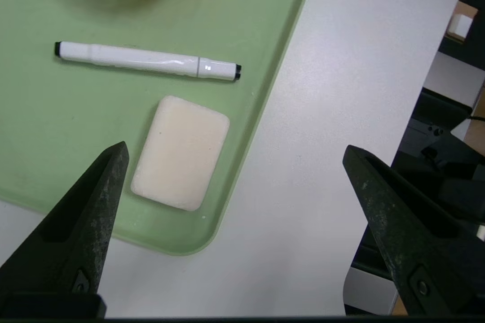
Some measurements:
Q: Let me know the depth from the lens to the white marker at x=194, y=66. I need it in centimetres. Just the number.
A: 24.1
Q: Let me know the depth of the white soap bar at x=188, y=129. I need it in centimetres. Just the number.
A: 23.2
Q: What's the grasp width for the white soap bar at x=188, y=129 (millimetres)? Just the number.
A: 58
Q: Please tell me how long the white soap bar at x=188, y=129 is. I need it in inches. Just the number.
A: 3.3
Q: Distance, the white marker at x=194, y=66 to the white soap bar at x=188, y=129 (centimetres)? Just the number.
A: 5.4
